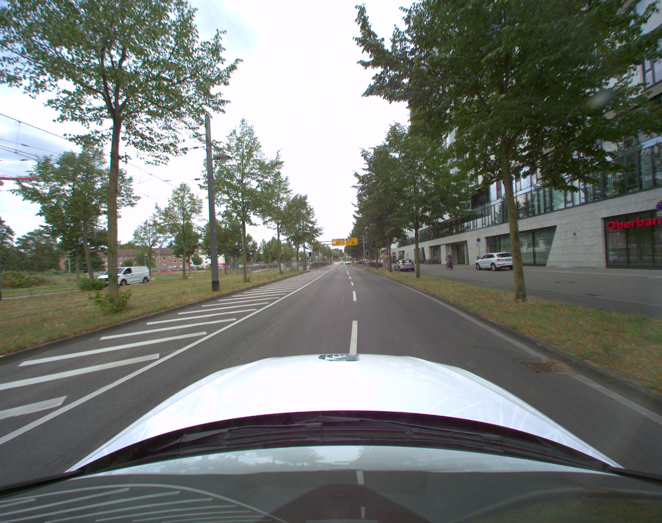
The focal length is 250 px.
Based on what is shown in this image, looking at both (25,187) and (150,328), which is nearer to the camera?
(150,328)

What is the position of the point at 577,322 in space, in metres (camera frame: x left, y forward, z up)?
(-4.82, 4.94, -1.22)

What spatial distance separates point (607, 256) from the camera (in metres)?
20.8

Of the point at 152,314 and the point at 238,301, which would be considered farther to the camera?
the point at 238,301

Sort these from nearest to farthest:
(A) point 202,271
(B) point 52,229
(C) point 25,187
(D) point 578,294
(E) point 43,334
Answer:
(E) point 43,334
(D) point 578,294
(C) point 25,187
(B) point 52,229
(A) point 202,271

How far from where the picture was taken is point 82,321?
6.51 metres

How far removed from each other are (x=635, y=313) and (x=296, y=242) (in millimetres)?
32348

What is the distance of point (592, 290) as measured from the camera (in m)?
9.52

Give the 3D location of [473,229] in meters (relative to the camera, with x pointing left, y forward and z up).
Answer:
(-19.27, 34.59, 4.20)

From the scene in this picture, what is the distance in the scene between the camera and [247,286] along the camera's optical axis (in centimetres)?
1467

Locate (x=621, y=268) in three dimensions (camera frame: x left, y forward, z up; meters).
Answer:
(-18.67, 16.19, -0.55)

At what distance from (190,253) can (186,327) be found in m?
49.2

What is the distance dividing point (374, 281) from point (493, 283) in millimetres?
7138

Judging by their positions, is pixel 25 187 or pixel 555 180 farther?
pixel 25 187

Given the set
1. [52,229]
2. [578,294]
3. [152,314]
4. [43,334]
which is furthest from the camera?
[52,229]

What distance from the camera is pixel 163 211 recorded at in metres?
27.5

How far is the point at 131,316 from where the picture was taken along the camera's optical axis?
21.6 feet

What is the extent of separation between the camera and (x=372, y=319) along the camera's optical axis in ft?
21.2

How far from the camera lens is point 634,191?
50.7 feet

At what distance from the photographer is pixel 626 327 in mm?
4251

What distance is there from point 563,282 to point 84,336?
17.8 meters

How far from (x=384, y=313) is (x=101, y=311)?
9129mm

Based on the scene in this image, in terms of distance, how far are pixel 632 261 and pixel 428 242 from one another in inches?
1436
